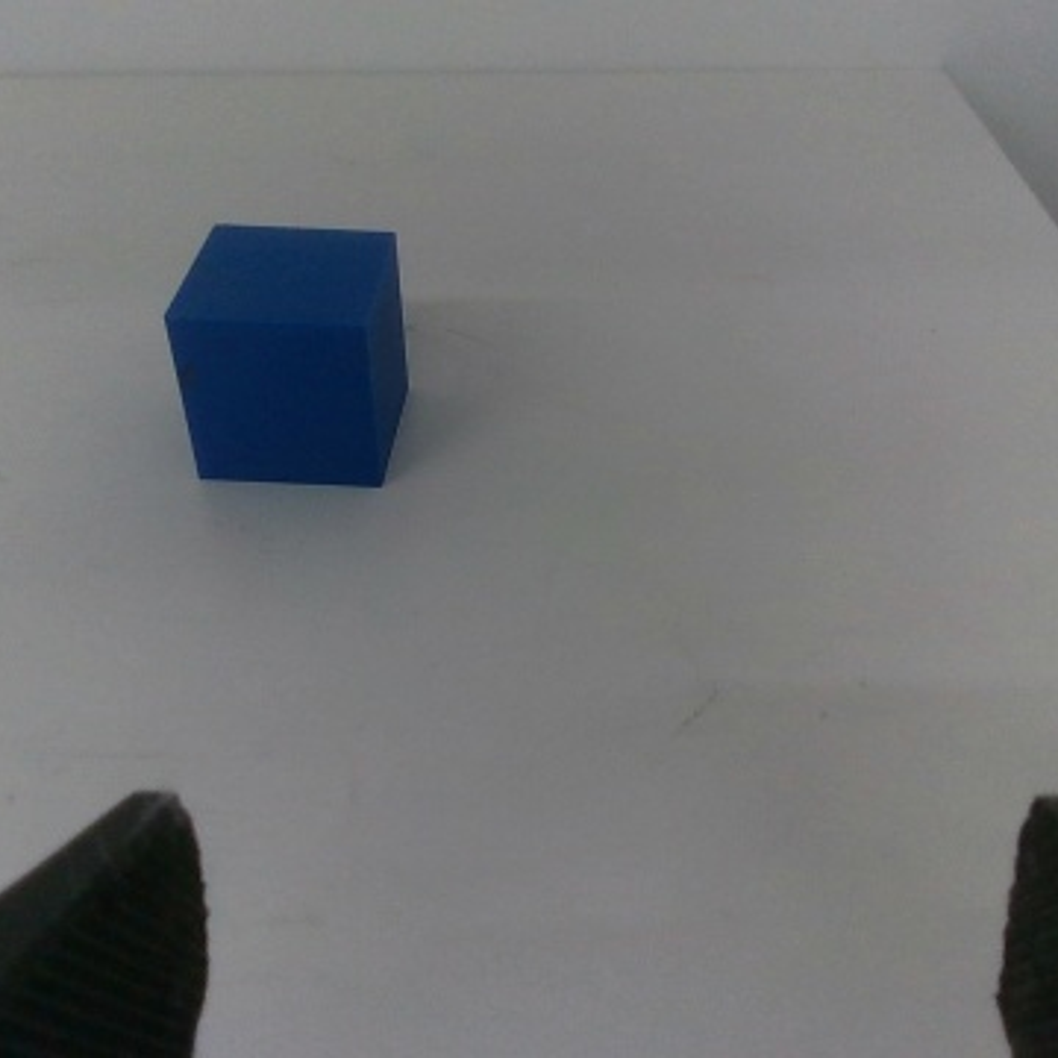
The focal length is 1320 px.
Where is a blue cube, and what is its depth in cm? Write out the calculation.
Pixel: (283, 354)
Edges: (281, 480), (291, 231)
Span in the image = sqrt((291 - 281)**2 + (480 - 231)**2) = 249 px
True span ~ 6.9 cm
Distance from the camera = focal length * true span / span in the image = 1320 * 6.9 / 249 = 36.6 cm
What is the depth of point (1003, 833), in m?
0.28
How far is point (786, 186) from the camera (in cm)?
51.4
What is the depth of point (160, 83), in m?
0.60
